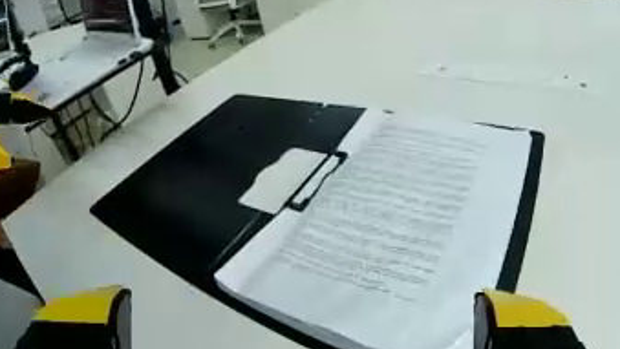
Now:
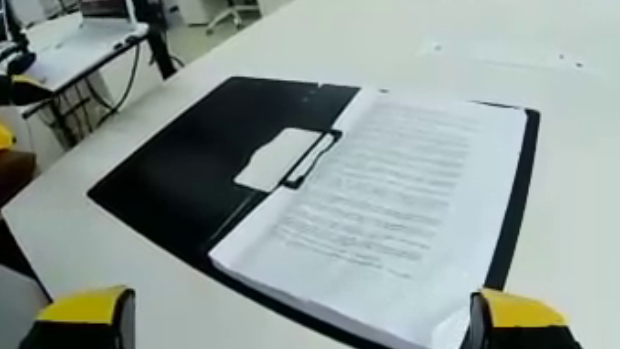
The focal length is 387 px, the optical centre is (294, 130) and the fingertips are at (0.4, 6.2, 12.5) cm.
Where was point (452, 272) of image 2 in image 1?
[458, 296]
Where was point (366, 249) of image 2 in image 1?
[373, 273]
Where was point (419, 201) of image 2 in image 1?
[425, 225]
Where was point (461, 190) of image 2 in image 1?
[467, 214]
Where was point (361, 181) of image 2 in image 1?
[367, 205]
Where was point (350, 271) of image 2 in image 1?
[356, 295]
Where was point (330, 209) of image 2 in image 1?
[335, 232]
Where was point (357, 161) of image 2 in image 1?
[363, 184]
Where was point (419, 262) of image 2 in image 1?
[425, 286]
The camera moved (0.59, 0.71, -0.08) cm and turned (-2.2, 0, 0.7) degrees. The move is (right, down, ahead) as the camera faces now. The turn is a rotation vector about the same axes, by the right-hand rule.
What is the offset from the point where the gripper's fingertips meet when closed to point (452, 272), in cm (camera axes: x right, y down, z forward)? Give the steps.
Match in image 1: (458, 296)
Lens distortion: too large to triangulate
Estimated depth ≈ 24.8 cm
Right of the camera ≈ 11.3 cm
Down from the camera ≈ 10.2 cm
From the fingertips = (right, down, depth) - fingertips = (11.3, 10.2, 24.8) - (0.4, 6.2, 12.5) = (10.9, 4.0, 12.3) cm
If I closed now, would that point be between the fingertips? no
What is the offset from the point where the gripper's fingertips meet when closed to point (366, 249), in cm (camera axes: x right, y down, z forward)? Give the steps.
Match in image 1: (373, 273)
Lens distortion: small
Without the rotation = (373, 273) rotated by (2.2, 0, -0.7) degrees = (374, 255)
Shift in x = 374 - 366 = 8 px, too small to triangulate
Estimated depth ≈ 28.9 cm
Right of the camera ≈ 5.6 cm
Down from the camera ≈ 9.3 cm
From the fingertips = (right, down, depth) - fingertips = (5.6, 9.3, 28.9) - (0.4, 6.2, 12.5) = (5.2, 3.1, 16.4) cm
If I closed now, would that point be between the fingertips? no
